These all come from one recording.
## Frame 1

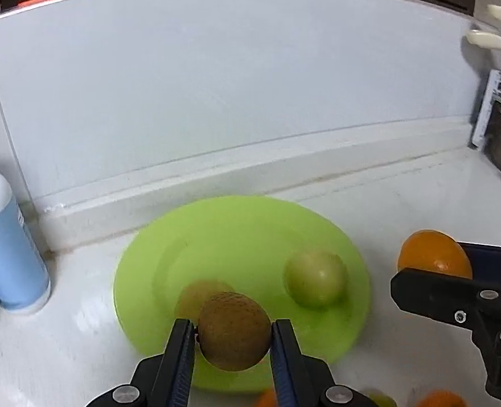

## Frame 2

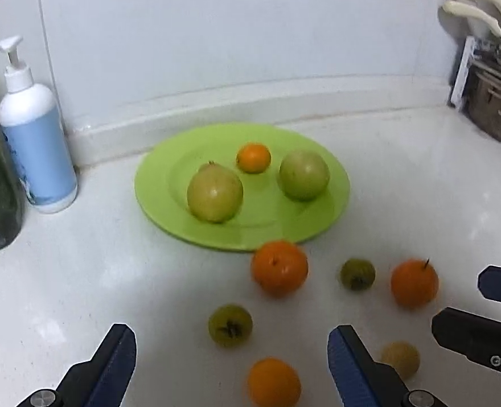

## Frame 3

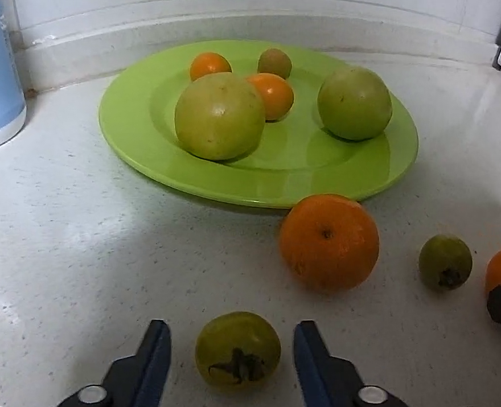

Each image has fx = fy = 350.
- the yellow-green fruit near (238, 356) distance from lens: 4.1 inches
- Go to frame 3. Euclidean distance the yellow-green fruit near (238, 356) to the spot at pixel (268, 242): 2.9 inches
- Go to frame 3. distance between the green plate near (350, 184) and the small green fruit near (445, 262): 2.5 inches
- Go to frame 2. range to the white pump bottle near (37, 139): 10.8 inches
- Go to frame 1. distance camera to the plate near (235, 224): 14.1 inches
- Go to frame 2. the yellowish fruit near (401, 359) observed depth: 7.9 inches
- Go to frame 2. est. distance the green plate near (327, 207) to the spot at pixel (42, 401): 11.7 inches
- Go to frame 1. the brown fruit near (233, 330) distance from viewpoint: 4.1 inches
